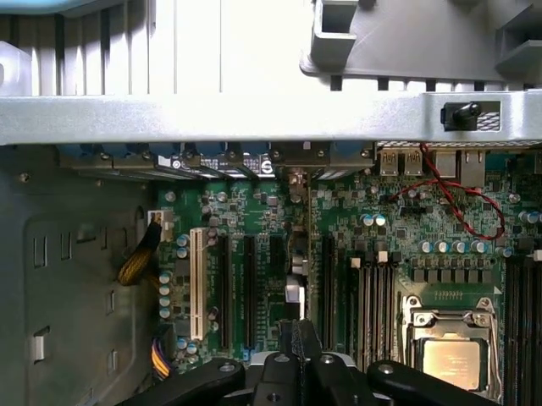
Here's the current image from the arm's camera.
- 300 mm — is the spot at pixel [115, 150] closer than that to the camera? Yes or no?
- yes
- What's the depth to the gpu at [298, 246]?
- 204 mm
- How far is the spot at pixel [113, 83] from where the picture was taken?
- 287 mm
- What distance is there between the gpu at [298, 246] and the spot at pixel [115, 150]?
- 114 mm
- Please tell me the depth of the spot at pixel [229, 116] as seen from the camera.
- 113 mm
